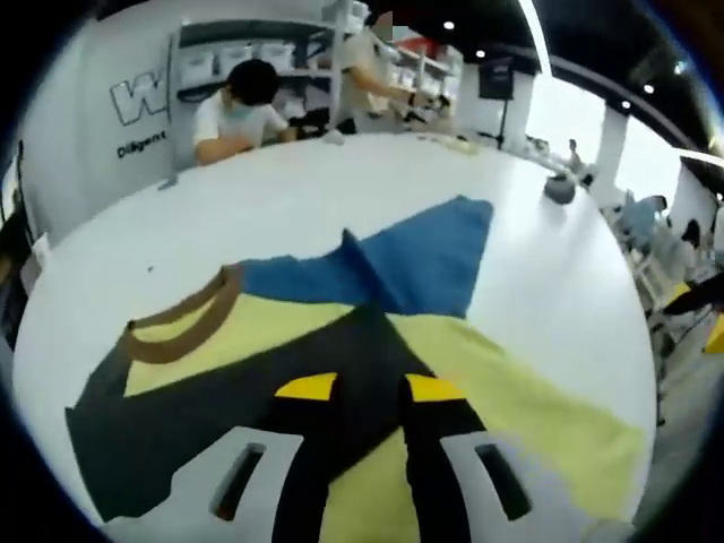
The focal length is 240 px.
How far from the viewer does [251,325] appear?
6.58 inches

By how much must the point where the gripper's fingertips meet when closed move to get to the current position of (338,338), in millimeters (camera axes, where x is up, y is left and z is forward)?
(3, 18, 43)

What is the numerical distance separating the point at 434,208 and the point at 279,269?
0.873 feet

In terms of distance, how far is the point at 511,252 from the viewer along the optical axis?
0.29 meters

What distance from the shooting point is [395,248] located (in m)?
0.26

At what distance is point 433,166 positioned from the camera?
2.067ft

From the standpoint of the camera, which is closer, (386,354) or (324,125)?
(386,354)

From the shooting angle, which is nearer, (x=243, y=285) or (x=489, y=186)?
(x=243, y=285)

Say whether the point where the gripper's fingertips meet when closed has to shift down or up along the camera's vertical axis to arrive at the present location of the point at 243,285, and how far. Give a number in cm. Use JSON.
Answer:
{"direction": "up", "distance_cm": 3.9}

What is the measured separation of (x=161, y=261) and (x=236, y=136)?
0.76m

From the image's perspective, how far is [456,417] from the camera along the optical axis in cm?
6.9

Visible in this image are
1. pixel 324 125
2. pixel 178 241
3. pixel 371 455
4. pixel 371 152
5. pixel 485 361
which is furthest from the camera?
pixel 324 125

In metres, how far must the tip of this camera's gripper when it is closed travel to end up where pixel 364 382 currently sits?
0.02

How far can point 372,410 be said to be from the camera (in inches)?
4.98

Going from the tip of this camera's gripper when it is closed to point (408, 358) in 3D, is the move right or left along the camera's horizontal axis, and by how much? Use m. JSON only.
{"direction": "right", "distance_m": 0.031}

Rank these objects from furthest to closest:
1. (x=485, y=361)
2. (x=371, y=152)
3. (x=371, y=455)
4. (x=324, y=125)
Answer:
(x=324, y=125) > (x=371, y=152) > (x=485, y=361) > (x=371, y=455)

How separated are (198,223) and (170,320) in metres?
0.21

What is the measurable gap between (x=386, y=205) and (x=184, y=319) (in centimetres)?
31.4

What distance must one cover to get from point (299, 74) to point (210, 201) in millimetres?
2067

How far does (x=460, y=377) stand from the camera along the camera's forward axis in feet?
0.49

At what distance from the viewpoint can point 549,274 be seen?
0.26 m

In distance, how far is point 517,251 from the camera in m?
0.29

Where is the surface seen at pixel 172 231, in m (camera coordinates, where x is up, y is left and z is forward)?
(0.065, 0.309, 0.285)

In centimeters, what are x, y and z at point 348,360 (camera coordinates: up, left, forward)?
(-5.9, 1.2, 15.3)

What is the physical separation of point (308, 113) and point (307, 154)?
205.3 cm

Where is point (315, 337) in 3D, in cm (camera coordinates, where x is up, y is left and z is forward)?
(-4.7, 3.8, 16.7)
